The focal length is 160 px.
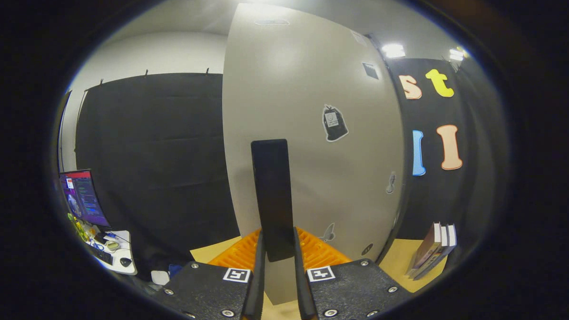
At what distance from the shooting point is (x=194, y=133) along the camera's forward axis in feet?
3.286

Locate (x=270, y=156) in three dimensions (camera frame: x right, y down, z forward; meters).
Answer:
(-0.012, -0.004, 0.136)

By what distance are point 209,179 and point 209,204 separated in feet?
0.728

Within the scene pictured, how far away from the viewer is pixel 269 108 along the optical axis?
0.537ft

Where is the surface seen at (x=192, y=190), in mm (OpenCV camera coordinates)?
(-682, 258, 1001)

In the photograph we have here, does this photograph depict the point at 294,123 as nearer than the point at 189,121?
Yes

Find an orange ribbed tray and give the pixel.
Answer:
(240, 254)

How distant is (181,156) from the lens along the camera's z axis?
3.088ft

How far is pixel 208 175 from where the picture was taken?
1.086 meters

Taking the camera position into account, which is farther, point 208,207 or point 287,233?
point 208,207

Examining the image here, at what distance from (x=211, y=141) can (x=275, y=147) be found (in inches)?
44.56

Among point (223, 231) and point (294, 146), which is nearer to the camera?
point (294, 146)

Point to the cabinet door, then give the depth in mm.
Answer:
[306, 127], 181 mm

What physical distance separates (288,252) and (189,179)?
109.9 cm

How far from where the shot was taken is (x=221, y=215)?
44.18 inches

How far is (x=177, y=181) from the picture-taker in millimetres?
926

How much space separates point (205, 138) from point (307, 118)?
1.095 metres

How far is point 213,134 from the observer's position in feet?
3.662

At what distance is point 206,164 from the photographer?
1081 millimetres
